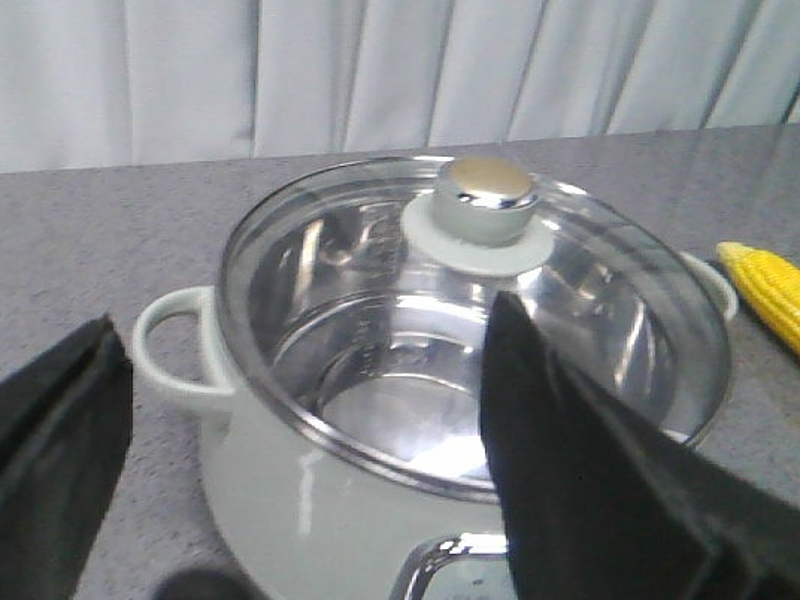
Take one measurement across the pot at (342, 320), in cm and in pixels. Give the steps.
Physical span ≈ 26.4 cm
Edge pixels: (227, 540), (609, 208)
Apparent span = sqrt((609 - 227)^2 + (540 - 208)^2) = 506 px
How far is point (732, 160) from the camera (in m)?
0.807
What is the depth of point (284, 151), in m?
0.735
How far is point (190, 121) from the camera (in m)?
0.689
